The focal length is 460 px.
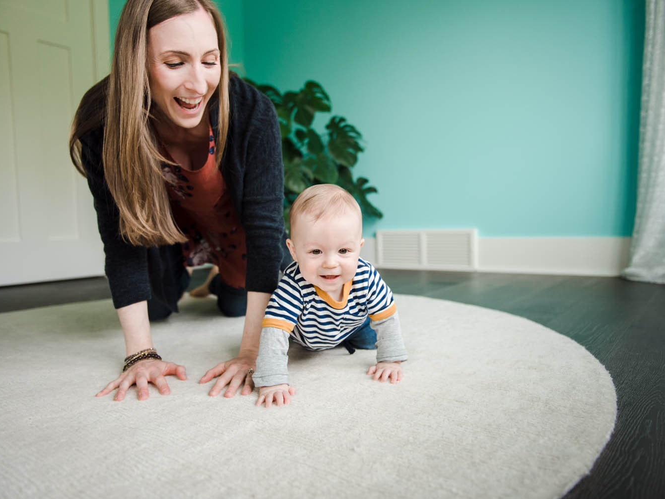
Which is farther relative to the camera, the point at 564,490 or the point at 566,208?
the point at 566,208

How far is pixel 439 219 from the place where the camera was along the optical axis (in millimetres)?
2990

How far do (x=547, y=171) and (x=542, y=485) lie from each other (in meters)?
2.33

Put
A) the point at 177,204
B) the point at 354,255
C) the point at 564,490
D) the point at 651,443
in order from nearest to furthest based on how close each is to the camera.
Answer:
the point at 564,490, the point at 651,443, the point at 354,255, the point at 177,204

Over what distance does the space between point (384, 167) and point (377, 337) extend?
89.7 inches

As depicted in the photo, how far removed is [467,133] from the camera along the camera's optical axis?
9.26 ft

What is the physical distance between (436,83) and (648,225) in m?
1.45

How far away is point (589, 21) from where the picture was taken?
7.79 feet

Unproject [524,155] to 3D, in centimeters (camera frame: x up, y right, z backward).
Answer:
(53, 109, -263)

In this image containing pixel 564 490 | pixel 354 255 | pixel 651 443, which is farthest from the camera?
pixel 354 255

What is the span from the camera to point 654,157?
2.15 metres

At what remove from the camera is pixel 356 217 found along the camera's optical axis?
0.86m

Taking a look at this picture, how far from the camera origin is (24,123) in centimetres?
261

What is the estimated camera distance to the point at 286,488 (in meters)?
0.56

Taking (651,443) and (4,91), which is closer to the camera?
(651,443)

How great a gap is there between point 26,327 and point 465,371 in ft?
4.56

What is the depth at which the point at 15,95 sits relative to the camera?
8.45 feet

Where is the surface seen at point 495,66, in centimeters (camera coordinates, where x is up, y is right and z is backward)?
(106, 94, -268)

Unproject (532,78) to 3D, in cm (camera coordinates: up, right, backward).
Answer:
(95, 111, -256)

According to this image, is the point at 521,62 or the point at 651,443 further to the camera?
the point at 521,62

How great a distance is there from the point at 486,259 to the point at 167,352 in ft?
6.88

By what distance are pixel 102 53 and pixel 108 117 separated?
92.2 inches

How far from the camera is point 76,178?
2.86 meters
